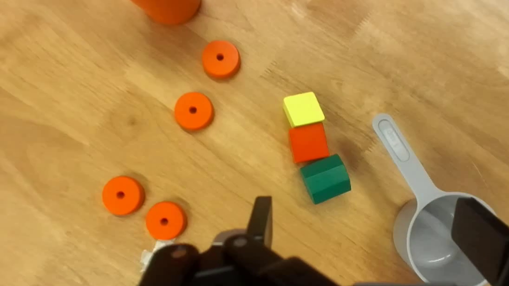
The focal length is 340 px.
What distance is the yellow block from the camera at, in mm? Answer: 310
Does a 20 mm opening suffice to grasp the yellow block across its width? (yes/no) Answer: No
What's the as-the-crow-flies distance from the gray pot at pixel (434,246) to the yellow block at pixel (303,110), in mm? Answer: 190
